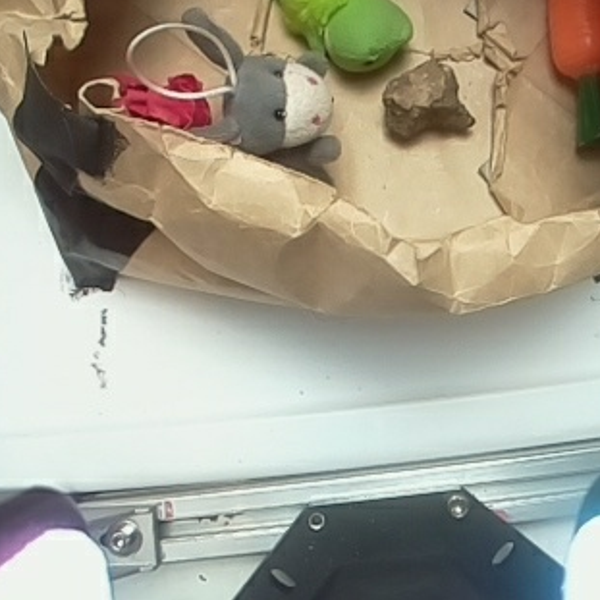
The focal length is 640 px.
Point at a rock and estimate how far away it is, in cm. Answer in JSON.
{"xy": [425, 99], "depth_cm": 27.5}
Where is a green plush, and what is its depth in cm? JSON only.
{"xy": [342, 4], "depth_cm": 28.1}
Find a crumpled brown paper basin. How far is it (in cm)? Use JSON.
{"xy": [367, 245], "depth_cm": 17.4}
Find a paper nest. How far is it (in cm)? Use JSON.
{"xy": [309, 228], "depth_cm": 17.7}
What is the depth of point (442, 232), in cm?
29.1
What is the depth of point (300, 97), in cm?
24.4
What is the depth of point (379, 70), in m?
0.298
